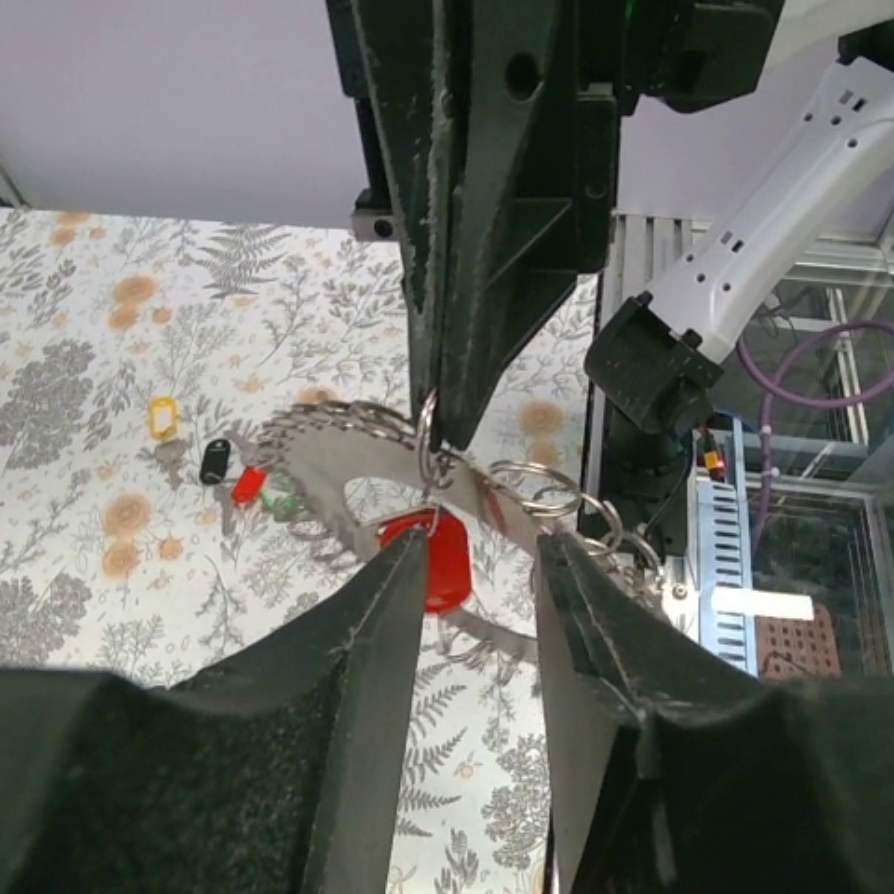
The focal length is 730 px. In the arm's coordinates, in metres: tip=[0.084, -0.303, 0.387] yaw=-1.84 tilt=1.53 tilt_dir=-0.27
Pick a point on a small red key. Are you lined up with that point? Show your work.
Small red key: at (449, 572)
Going straight down, the gripper lands at: (490, 856)
Offset right in the picture ~ -0.007 m
Offset up in the picture ~ 0.010 m
Picture right, in the arm's axes = (cos(yaw), sin(yaw)) = (cos(-1.84), sin(-1.84)) = (-0.266, -0.964)
Picture up, in the arm's axes = (-sin(yaw), cos(yaw)) = (0.964, -0.266)
Move = offset right * picture right + offset up * picture up = -0.007 * (-0.266, -0.964) + 0.010 * (0.964, -0.266) = (0.012, 0.004) m
Target = tip + move = (0.084, -0.303) + (0.012, 0.004) = (0.096, -0.299) m
Length of the move = sqrt(0.012**2 + 0.004**2) = 0.013 m
Lined up (within 0.02 m)? 0.013 < 0.02, so yes
